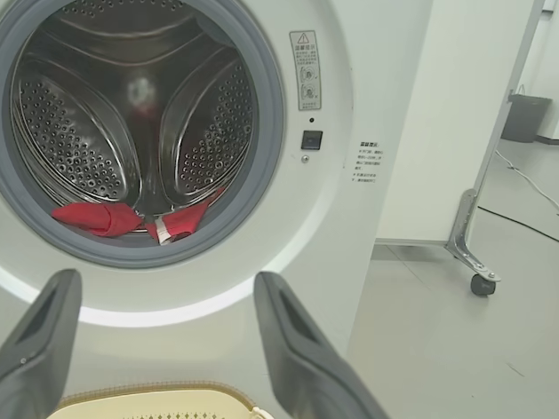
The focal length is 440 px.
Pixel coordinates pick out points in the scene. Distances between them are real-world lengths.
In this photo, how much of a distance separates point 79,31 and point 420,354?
36.25 inches

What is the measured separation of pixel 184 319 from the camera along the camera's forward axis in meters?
0.540

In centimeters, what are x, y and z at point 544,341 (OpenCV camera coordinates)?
(59.3, 30.6, 111.4)

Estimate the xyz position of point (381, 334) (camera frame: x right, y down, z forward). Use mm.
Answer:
(223, 284, 1030)

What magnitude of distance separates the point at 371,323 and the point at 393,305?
11.5 cm

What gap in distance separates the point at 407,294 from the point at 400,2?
90.5 centimetres

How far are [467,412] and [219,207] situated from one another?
624 mm

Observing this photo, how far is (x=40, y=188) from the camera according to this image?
0.479m

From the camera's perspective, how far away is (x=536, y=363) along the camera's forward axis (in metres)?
1.025

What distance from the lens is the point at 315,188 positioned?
0.537 m

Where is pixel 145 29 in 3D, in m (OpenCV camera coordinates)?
(-0.223, -0.303, 0.722)

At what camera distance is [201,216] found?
0.537 m

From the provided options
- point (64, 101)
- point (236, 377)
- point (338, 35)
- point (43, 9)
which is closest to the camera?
point (43, 9)

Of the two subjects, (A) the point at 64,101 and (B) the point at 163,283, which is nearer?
(B) the point at 163,283

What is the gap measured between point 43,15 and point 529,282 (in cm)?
143.3

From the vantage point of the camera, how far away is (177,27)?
73.1 centimetres

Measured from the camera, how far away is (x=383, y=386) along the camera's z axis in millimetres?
857

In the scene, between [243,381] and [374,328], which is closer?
[243,381]

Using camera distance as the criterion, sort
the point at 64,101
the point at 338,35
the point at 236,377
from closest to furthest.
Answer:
the point at 338,35 < the point at 236,377 < the point at 64,101

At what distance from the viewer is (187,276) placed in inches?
21.20

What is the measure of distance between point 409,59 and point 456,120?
2.640 feet

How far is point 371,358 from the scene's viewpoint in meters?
0.938

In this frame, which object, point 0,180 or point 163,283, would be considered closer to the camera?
point 0,180
